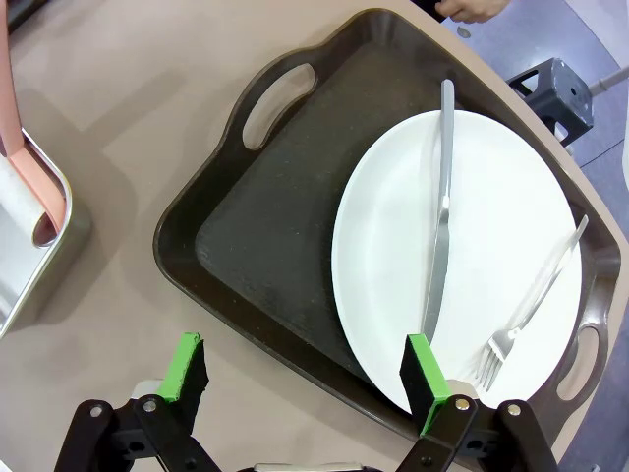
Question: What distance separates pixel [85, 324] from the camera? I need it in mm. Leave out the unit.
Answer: 212

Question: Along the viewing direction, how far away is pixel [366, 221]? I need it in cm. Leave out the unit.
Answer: 24.2

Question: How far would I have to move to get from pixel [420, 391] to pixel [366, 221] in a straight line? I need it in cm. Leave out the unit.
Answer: 14.9

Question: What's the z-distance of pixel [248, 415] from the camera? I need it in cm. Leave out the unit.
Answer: 22.9

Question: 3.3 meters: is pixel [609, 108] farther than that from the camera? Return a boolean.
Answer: false

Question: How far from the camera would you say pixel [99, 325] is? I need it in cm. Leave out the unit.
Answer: 21.5

